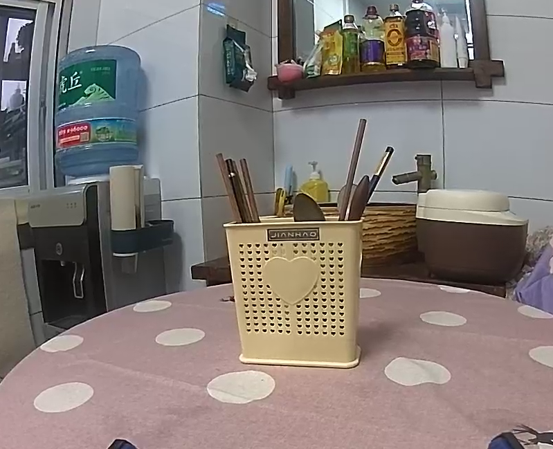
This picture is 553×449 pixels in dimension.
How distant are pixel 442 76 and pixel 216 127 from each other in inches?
26.99

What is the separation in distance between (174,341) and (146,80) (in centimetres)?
99.1

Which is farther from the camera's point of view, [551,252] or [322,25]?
[322,25]

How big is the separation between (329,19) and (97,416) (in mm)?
1434

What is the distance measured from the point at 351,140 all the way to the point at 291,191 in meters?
0.266

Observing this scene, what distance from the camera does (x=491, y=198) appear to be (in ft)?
2.499

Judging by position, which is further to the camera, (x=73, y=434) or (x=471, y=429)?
(x=73, y=434)

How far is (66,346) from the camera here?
1.749 ft

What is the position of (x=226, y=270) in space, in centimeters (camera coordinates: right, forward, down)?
(-12.7, 107.8, 11.6)

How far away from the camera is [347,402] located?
1.140 feet

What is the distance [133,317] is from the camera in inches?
25.92

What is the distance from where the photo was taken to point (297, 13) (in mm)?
1442

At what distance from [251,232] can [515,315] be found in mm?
427

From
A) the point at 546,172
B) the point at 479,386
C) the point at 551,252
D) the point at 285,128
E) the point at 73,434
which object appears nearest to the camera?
the point at 73,434

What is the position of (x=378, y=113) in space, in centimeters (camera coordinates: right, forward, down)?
(31.7, 132.2, -37.1)

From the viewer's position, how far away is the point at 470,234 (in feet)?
2.477

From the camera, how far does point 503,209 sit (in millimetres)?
785

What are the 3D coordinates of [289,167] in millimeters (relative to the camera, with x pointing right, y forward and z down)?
(42, 1443, -195)

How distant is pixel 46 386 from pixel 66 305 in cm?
84.0

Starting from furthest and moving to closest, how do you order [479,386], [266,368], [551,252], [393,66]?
[393,66], [551,252], [266,368], [479,386]

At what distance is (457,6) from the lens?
1.165 m

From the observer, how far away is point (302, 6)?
1.435 m

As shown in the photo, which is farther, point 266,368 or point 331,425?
point 266,368
